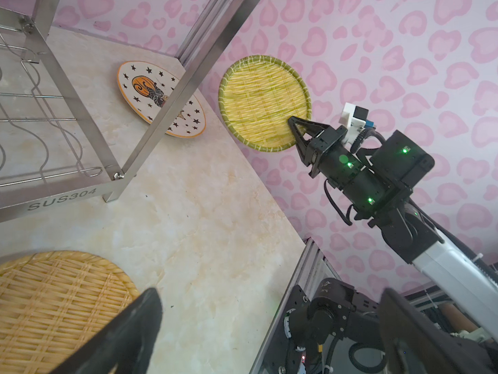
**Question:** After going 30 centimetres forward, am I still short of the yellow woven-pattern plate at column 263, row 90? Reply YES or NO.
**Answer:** YES

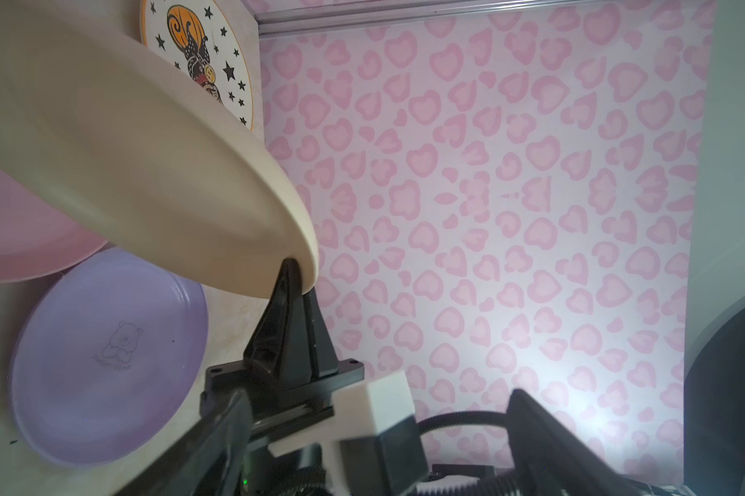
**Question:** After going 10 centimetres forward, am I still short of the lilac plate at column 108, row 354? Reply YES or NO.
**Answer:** YES

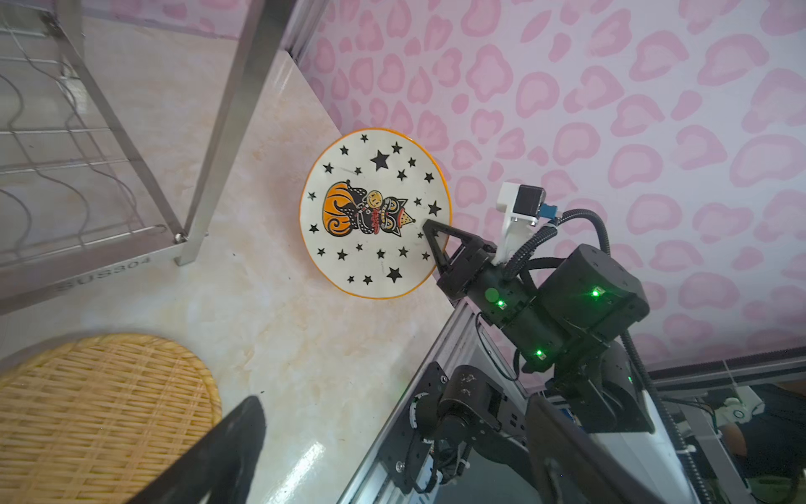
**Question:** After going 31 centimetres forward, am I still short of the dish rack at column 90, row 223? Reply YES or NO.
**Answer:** NO

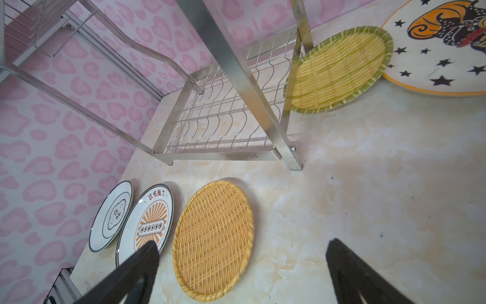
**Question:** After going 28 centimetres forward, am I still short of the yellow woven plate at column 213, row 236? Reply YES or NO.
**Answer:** NO

